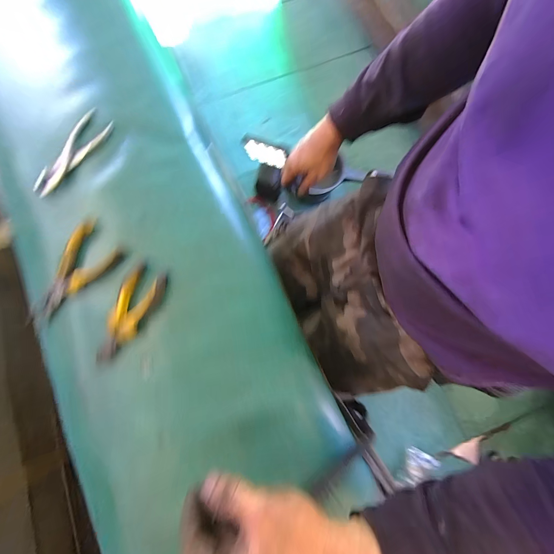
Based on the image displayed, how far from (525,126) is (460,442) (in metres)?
0.79

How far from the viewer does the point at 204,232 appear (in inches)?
15.99

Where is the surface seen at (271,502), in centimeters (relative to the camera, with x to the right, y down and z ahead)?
(-0.4, 17.8, 20.6)

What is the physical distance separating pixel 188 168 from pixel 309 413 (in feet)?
1.36

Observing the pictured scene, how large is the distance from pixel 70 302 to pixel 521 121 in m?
0.51

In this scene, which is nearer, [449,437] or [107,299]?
[107,299]

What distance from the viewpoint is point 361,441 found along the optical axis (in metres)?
0.38

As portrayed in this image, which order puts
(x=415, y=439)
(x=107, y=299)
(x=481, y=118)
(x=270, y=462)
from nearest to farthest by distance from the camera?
1. (x=481, y=118)
2. (x=270, y=462)
3. (x=107, y=299)
4. (x=415, y=439)

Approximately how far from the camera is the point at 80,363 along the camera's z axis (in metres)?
0.35

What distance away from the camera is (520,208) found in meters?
0.17

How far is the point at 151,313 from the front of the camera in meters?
0.38

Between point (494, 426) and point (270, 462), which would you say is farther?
point (494, 426)

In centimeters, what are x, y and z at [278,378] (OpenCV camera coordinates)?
(0.2, 14.3, 36.7)

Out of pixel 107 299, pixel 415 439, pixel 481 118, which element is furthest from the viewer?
pixel 415 439

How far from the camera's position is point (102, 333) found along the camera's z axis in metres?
0.36

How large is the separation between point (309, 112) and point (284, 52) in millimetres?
250

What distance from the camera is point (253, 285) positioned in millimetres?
409

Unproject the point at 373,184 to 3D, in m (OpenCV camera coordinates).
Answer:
(0.168, -0.160, 0.452)

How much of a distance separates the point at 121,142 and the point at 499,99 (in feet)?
1.59

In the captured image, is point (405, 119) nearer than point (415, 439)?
Yes

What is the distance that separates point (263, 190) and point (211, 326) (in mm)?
518

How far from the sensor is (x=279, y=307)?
1.337ft

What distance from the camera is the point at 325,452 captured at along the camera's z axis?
0.34 m
